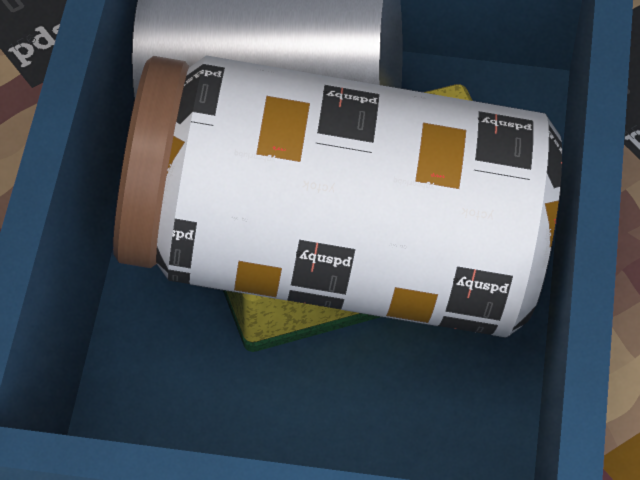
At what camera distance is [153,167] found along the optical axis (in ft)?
2.217

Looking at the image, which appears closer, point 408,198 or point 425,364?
point 408,198

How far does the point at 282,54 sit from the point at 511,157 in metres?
0.106

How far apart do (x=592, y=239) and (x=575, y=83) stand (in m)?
0.147

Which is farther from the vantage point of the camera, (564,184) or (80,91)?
(564,184)

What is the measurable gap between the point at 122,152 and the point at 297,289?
13.6 cm

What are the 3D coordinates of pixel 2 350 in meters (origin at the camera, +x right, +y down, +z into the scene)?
(-0.099, 0.035, 0.637)

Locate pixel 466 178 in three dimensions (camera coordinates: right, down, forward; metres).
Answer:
(0.049, -0.020, 0.677)

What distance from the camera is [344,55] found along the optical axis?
2.420 feet

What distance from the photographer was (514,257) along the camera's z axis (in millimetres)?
678

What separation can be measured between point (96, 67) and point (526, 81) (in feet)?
0.706

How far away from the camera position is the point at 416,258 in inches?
26.74

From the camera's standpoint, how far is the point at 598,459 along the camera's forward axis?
2.028ft

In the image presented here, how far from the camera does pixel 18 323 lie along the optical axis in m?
0.645

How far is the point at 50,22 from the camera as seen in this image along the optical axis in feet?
2.884

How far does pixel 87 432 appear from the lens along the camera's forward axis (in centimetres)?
75.6

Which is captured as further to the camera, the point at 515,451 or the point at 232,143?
the point at 515,451

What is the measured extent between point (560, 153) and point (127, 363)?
19.1 cm

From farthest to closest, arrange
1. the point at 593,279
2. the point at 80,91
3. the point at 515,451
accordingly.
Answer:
the point at 515,451, the point at 80,91, the point at 593,279

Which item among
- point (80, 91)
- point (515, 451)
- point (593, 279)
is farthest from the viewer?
point (515, 451)

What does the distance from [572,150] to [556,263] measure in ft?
0.150

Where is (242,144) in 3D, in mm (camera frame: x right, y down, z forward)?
(-26, -32, 675)

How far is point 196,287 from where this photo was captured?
0.795 metres
